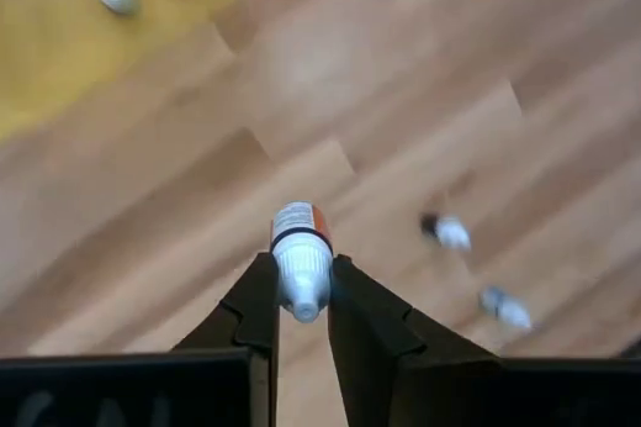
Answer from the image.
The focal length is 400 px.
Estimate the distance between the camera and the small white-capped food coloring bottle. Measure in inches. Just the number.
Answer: 3.9
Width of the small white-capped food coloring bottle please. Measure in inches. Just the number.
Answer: 0.6
